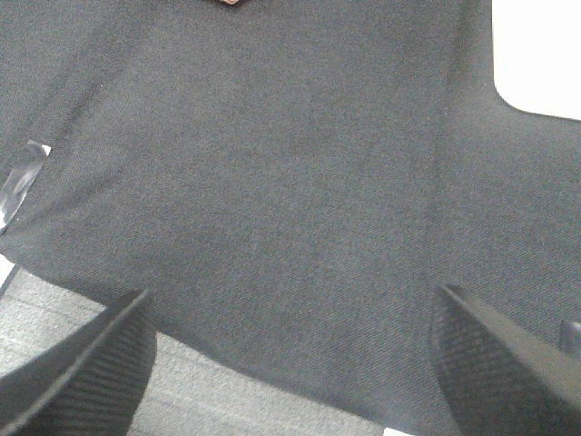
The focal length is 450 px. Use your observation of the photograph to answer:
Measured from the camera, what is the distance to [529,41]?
0.450m

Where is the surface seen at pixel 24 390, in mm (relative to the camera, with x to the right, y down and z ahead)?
(-42, 30, 73)

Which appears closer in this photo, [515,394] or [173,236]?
[515,394]

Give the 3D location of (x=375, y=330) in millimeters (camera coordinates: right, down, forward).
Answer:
(61, 91, 326)

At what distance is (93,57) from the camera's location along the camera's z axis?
43.5 centimetres

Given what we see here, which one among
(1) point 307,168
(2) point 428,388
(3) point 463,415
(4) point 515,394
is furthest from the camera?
(1) point 307,168

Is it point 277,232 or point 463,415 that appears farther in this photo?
point 277,232

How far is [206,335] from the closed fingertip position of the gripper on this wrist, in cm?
21.9

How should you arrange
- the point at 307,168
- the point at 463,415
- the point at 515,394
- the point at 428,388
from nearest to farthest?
the point at 515,394
the point at 463,415
the point at 428,388
the point at 307,168

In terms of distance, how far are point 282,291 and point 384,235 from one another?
3.63 inches

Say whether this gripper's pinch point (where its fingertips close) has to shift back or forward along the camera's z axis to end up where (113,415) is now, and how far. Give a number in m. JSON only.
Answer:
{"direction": "back", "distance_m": 0.026}

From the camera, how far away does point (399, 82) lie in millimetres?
431

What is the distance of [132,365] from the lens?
0.103m

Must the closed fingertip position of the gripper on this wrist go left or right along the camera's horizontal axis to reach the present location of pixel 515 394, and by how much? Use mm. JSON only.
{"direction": "right", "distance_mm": 40}

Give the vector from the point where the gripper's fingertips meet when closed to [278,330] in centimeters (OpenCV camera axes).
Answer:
(-0.9, 6.0, 20.4)

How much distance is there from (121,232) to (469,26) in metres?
0.389

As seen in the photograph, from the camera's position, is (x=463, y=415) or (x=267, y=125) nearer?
(x=463, y=415)

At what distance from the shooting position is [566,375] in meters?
0.075

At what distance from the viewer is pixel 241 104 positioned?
1.363ft

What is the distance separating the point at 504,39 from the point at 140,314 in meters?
0.463

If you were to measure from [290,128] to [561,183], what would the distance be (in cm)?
23.4

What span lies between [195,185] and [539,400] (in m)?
0.328

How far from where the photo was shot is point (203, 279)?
0.340 m

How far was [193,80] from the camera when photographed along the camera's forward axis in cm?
42.7

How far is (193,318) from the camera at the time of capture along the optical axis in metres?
0.327

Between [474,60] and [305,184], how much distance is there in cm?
21.7

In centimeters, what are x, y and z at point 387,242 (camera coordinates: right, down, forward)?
(7.6, 3.2, 35.7)
